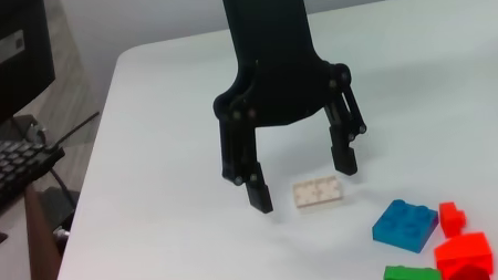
Question: If the small white block seen at (315, 192) tows the blue block seen at (404, 227) behind it, which way is the pair heading in the image, left or right?
Answer: left

Question: Which way, leftward or rightward in the camera's view, must the blue block seen at (404, 227) be slid to knock into the small white block seen at (315, 192)?
Answer: leftward

Question: Is it true that the part of the keyboard seen at (8, 164) is anywhere but the right half of the image?
Answer: yes

